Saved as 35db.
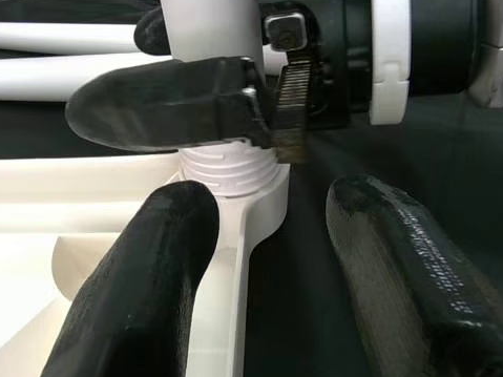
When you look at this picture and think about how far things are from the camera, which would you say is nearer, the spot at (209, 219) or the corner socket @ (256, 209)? the spot at (209, 219)
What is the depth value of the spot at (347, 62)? 5.1 inches
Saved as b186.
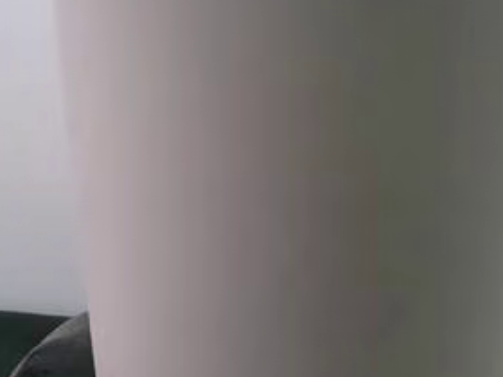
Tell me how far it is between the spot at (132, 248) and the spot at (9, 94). 14.2 inches
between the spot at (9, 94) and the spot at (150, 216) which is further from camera the spot at (9, 94)
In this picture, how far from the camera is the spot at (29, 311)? 16.2 inches
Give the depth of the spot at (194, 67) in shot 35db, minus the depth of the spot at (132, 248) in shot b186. 2.8 inches
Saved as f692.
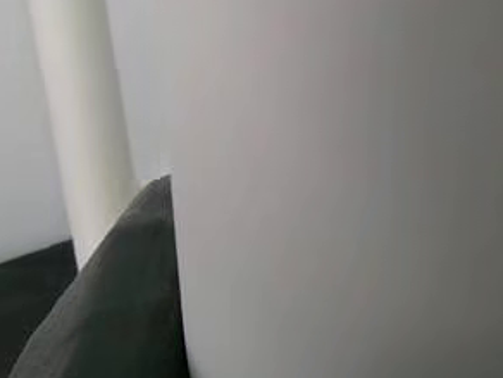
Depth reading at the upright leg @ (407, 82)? 2.0 inches
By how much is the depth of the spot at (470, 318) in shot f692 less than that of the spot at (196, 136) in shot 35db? 2.9 inches
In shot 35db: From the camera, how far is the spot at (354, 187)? 3.5 inches
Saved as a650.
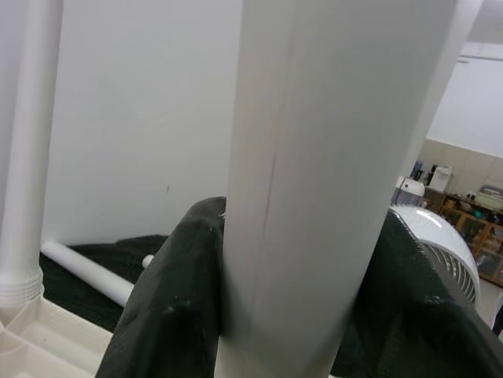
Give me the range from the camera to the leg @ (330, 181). 2.1 inches
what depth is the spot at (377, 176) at 2.2 inches
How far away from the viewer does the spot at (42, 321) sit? 14.4 inches
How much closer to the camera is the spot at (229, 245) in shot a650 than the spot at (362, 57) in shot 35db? 2.5 inches
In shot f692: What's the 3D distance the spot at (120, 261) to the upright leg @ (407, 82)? 1.3 inches
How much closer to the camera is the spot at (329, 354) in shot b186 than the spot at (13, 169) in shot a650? 12.0 inches
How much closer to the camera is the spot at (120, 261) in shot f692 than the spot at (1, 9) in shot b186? 12.3 inches
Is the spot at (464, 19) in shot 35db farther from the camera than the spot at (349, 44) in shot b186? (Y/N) Y
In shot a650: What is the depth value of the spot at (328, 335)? 2.6 inches
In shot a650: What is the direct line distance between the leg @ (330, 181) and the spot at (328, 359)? 1.8 inches
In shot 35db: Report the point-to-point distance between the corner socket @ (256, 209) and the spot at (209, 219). 4.0 inches
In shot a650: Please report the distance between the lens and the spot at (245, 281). 2.4 inches
